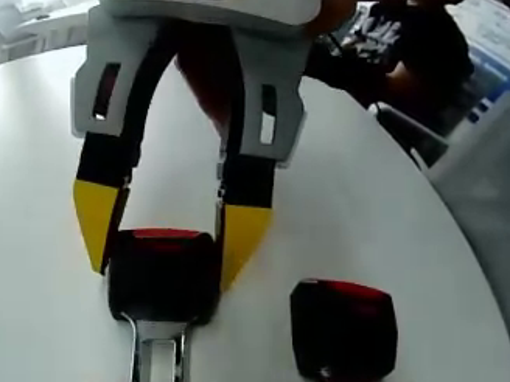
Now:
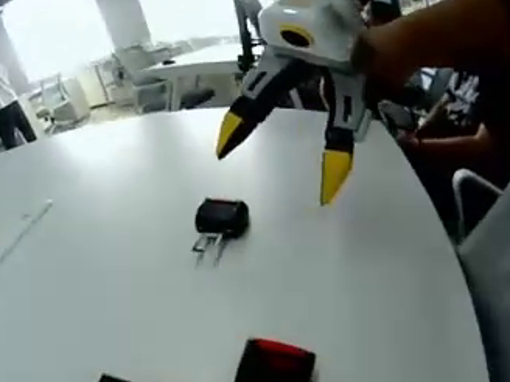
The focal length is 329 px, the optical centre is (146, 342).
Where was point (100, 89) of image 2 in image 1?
out of view
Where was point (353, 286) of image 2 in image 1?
[371, 208]
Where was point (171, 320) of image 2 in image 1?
hidden
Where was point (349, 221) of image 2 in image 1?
[329, 138]
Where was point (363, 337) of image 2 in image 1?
[406, 267]
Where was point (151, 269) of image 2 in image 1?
hidden
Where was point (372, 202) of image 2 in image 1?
[340, 121]
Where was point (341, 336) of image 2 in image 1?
[387, 267]
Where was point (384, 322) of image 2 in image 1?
[415, 248]
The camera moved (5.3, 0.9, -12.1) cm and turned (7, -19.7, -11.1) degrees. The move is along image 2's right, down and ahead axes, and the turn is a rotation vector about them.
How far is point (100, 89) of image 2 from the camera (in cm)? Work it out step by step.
Match in image 1: out of view, so can't triangulate
Depth by eye ≈ 353.7 cm
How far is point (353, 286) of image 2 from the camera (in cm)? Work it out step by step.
Match in image 1: (371, 208)
Lens distortion: too large to triangulate
Depth by eye ≈ 24.7 cm
